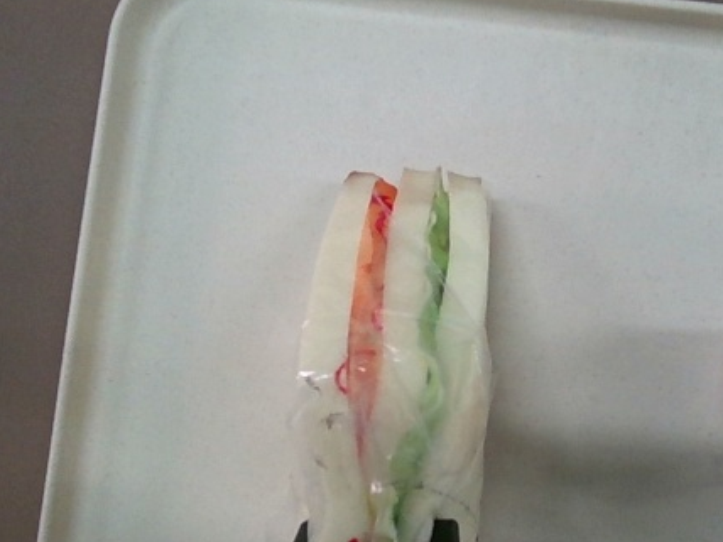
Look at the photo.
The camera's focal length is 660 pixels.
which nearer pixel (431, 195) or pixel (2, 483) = Pixel (431, 195).
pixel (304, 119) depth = 240 mm.
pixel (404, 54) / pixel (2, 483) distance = 223 mm.
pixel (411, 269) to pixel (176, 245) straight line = 104 mm.
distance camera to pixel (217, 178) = 246 mm.
